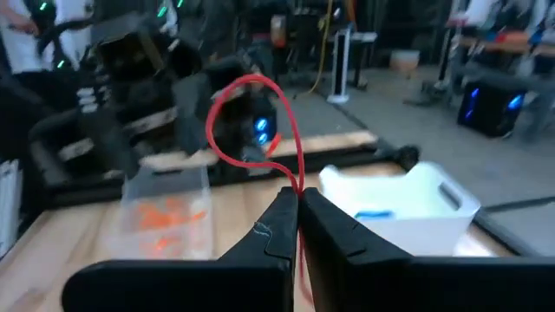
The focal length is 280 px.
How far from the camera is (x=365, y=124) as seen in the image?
3229mm

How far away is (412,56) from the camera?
4.748 m

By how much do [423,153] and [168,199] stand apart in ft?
8.282

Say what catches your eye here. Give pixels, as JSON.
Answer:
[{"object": "red rubber band", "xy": [252, 122]}]

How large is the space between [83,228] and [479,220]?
658mm

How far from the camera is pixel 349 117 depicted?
3.443m

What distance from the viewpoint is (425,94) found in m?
4.028

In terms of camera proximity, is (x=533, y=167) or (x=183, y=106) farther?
(x=533, y=167)

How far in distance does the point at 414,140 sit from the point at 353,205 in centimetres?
260.2

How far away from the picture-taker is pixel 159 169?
0.537 metres

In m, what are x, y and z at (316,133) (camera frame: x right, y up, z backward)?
(0.416, 0.219, -2.995)

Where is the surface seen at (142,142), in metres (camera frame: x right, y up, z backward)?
(-0.125, 0.010, -0.263)

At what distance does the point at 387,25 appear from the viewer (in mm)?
4647

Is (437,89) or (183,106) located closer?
(183,106)

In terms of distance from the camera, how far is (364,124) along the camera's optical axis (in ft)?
10.594

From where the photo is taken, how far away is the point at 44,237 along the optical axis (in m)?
0.464

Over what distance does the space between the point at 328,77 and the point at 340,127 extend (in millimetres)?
1798

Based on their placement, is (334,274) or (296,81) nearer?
(334,274)
